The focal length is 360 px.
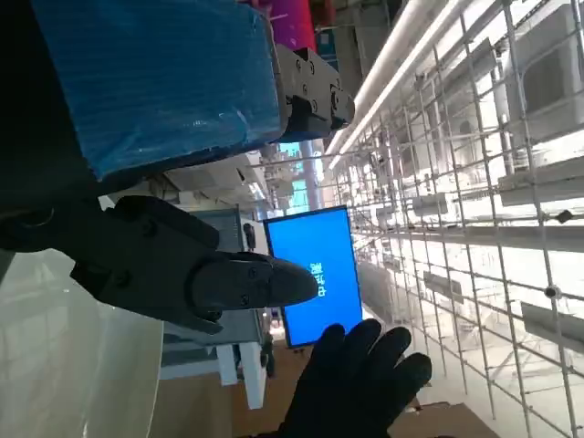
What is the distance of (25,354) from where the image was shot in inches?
10.29

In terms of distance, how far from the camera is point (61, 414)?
29.4cm

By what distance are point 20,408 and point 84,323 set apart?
0.102 m

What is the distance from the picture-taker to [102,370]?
14.44 inches

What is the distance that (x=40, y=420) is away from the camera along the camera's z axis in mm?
270

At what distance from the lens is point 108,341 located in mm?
386

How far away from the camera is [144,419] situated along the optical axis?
36.0 cm

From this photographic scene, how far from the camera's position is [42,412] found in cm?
27.2

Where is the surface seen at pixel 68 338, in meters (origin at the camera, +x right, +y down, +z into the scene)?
(-0.199, 0.106, 0.318)

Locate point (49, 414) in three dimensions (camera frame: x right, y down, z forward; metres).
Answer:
(-0.190, 0.153, 0.280)

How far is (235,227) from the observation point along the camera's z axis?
1205mm

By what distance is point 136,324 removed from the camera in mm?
413

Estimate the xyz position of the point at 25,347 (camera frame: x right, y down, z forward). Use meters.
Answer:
(-0.197, 0.093, 0.262)
